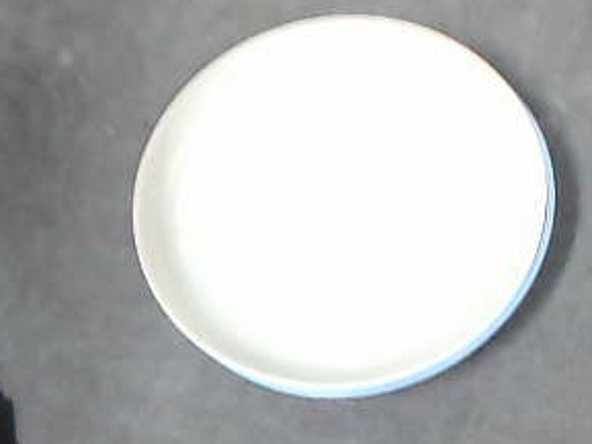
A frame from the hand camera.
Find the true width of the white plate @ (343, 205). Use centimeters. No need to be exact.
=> Maybe 20 cm.
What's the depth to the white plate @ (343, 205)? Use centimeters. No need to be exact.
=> About 48 cm from the camera.
